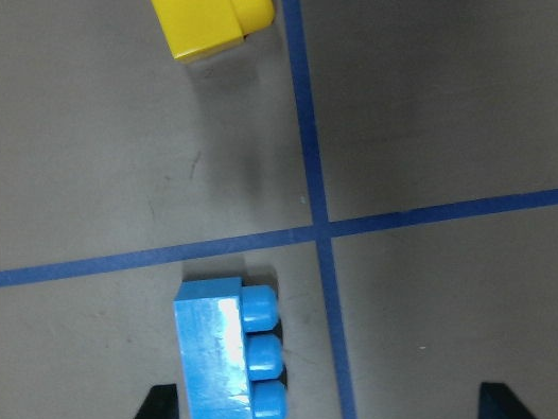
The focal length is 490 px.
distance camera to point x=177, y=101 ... 27.5 centimeters.
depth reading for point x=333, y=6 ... 26.5 centimeters.
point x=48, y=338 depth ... 30.4 centimeters.
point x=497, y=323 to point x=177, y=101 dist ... 23.8 centimeters.
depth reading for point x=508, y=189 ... 28.9 centimeters.
